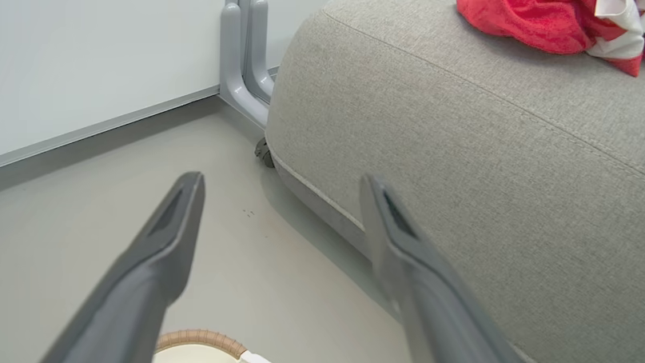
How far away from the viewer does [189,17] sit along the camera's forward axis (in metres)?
0.61

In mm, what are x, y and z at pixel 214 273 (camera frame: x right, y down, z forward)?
(-150, 129, 536)

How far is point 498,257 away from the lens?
39.5 cm

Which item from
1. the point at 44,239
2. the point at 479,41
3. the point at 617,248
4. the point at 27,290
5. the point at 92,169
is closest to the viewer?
the point at 617,248

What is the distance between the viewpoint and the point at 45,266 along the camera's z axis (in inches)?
18.88

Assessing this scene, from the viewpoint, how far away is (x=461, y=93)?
382 mm

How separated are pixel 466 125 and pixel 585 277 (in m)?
0.16

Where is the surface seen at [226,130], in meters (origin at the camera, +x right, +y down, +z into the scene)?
(-0.192, -0.104, 0.767)

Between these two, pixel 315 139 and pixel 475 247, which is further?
pixel 315 139

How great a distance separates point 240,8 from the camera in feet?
2.26

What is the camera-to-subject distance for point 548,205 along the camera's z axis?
0.35m

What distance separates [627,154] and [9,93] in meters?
0.68

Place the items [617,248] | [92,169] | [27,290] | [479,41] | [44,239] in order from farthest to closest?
[92,169], [44,239], [27,290], [479,41], [617,248]

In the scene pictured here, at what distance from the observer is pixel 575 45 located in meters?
0.37

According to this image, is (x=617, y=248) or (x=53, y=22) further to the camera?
(x=53, y=22)

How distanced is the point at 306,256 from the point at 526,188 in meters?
0.33

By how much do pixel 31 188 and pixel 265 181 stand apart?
0.38m

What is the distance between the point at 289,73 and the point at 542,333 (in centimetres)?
38.9

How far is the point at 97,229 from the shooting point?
1.767 feet

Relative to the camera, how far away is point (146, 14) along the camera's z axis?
552mm

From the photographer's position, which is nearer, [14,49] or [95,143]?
[14,49]

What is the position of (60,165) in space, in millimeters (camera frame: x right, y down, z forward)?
(-443, -26, 607)

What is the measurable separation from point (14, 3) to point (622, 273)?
26.73 inches
